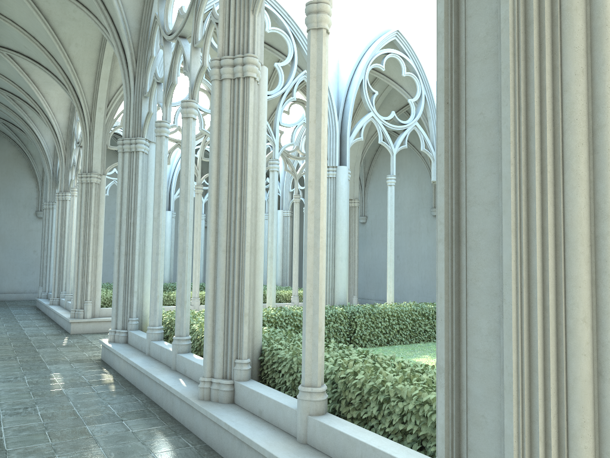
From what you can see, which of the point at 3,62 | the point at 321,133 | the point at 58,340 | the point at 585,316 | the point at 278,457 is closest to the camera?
the point at 585,316

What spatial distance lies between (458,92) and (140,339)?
287 inches

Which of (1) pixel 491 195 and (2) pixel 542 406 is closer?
(2) pixel 542 406

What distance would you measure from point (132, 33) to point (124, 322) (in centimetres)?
524

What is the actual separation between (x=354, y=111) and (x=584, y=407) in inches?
621

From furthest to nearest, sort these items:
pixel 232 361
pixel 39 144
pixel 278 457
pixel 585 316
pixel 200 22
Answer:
pixel 39 144 → pixel 200 22 → pixel 232 361 → pixel 278 457 → pixel 585 316

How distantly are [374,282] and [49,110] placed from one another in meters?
14.4

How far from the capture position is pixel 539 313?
2.38 m

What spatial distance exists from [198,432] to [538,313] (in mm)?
4170

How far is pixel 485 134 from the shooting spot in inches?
105

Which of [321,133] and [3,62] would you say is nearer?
[321,133]

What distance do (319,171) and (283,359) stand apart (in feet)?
6.98

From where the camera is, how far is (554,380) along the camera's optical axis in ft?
7.77

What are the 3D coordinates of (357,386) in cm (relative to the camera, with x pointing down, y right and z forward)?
(128, 43, 429)

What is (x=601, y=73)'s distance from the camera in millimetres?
2402

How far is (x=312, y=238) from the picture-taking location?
4421mm

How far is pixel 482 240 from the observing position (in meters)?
2.66

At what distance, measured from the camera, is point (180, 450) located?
508cm

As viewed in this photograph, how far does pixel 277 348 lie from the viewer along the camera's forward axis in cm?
581

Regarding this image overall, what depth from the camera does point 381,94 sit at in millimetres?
17035

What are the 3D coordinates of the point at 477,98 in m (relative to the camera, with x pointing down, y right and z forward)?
(-0.68, 0.89, 2.73)

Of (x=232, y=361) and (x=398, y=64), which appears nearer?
(x=232, y=361)

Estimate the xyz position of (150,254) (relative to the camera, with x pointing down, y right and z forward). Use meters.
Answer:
(0.48, -2.89, 9.89)
